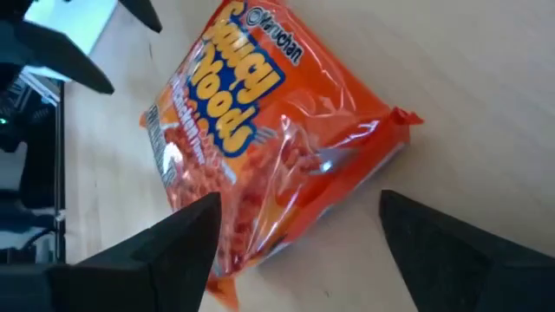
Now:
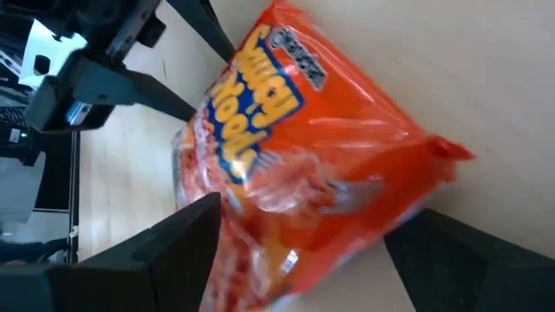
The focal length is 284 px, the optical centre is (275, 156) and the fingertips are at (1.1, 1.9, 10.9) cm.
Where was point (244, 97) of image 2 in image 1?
[225, 74]
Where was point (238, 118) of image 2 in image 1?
[222, 94]
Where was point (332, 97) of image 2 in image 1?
[308, 71]
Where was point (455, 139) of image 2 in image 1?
[409, 108]
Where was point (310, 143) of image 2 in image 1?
[295, 116]
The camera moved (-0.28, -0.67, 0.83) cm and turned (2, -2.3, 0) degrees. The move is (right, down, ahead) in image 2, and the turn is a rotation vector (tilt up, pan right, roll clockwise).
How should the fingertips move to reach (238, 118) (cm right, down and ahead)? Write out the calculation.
Match in image 1: (222, 94)
Lens distortion: small
Corrected for the turn = (222, 94) rotated by (-2, 2.3, 0) degrees = (234, 105)
Shift in y = 105 − 118 = -13 px
Pixels from centre = 105 − 156 = -51 px
Depth = (focal length × move down − pixels from centre × move ahead) ÷ shift = (284 × (-0.67) − (-51) × 0.83) ÷ (-13) = (-190.28 − (-42.33)) ÷ (-13) = -147.95 ÷ (-13) = 11.4 cm
Right of the camera = (x − centre x) × depth ÷ focal length = (238 − 275) × 11.4 ÷ 284 = -1.5 cm
Down from the camera = (y − centre y) × depth ÷ focal length = (118 − 156) × 11.4 ÷ 284 = -1.5 cm
Offset = (right, down, depth) − fingertips = (-1.5, -1.5, 11.4) − (1.1, 1.9, 10.9) = (-2.6, -3.4, 0.5) cm
Between the fingers? no
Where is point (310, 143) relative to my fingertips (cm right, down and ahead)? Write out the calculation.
Match in image 1: (295, 116)
Lens distortion: small
Corrected for the turn = (295, 116) rotated by (-2, 2.3, 0) degrees = (306, 126)
Shift in y = 126 − 143 = -17 px
Pixels from centre = 126 − 156 = -30 px
Depth = (focal length × move down − pixels from centre × move ahead) ÷ shift = (284 × (-0.67) − (-30) × 0.83) ÷ (-17) = (-190.28 − (-24.9)) ÷ (-17) = -165.38 ÷ (-17) = 9.7 cm
Right of the camera = (x − centre x) × depth ÷ focal length = (310 − 275) × 9.7 ÷ 284 = 1.2 cm
Down from the camera = (y − centre y) × depth ÷ focal length = (143 − 156) × 9.7 ÷ 284 = -0.4 cm
Offset = (right, down, depth) − fingertips = (1.2, -0.4, 9.7) − (1.1, 1.9, 10.9) = (0.1, -2.3, -1.2) cm
Between the fingers? no
